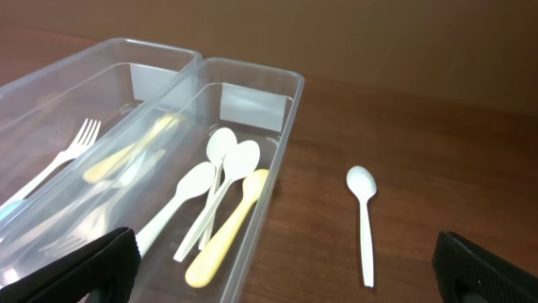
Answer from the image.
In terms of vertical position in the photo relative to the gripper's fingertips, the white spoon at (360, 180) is further up.
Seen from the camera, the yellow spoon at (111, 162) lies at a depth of 31 cm.
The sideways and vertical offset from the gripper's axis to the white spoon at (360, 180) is 9 cm to the right and 14 cm down.
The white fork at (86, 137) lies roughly 38 cm from the fingertips.
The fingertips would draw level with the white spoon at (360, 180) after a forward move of 25 cm.
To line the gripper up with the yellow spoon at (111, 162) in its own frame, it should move 18 cm to the left and 9 cm down.
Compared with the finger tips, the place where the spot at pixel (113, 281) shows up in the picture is lower.
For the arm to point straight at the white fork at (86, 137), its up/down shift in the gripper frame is 9 cm down.
